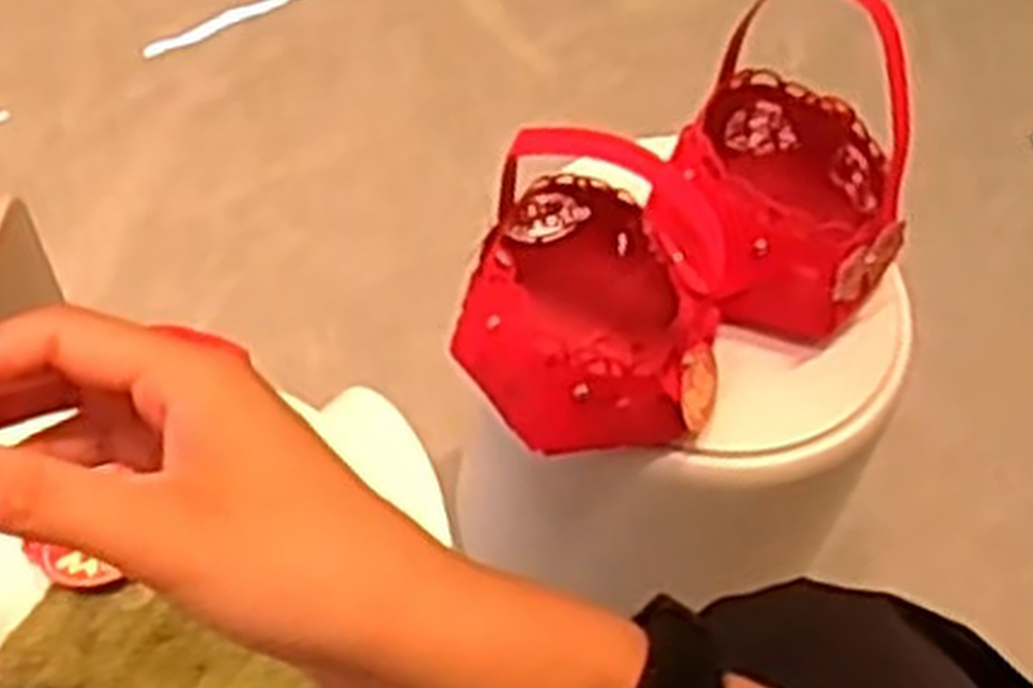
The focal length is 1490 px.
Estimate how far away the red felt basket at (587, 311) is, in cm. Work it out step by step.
Endpoints: (585, 128), (585, 455)
True size: about 15.8 cm
Size in pixels = 455 - 128 = 327 px
Distance from the camera = focal length * true size / size in pixels = 1490 * 15.8 / 327 = 72.0 cm
